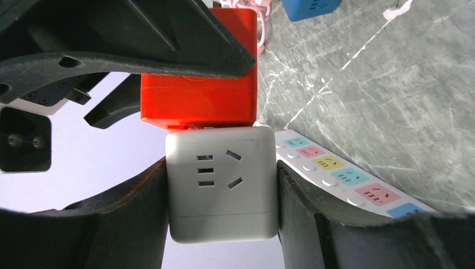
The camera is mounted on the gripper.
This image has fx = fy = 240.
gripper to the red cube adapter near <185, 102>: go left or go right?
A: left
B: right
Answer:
A
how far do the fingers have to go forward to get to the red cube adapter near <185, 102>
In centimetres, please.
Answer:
0.8 cm
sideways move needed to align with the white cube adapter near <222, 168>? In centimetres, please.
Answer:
Left: 0.1 cm
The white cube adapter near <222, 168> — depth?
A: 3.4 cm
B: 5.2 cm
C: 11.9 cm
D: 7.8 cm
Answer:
C
